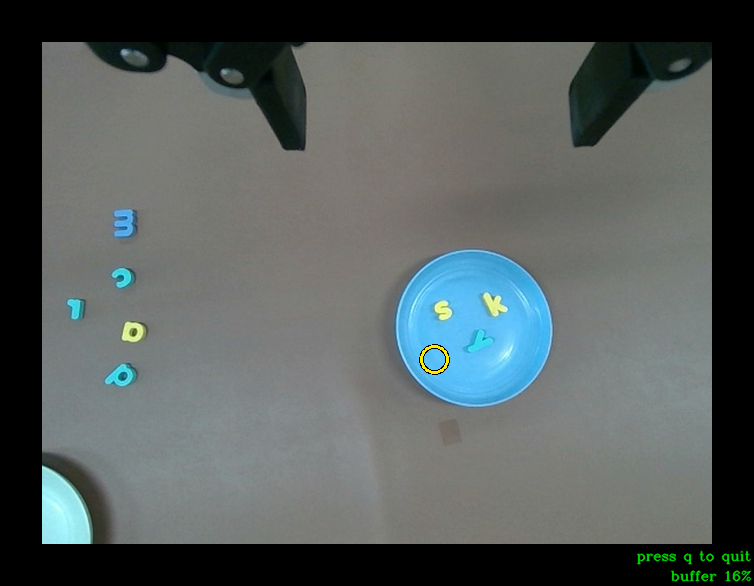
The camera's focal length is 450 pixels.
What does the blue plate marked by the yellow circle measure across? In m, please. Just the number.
0.199
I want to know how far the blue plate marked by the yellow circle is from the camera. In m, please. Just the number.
0.573
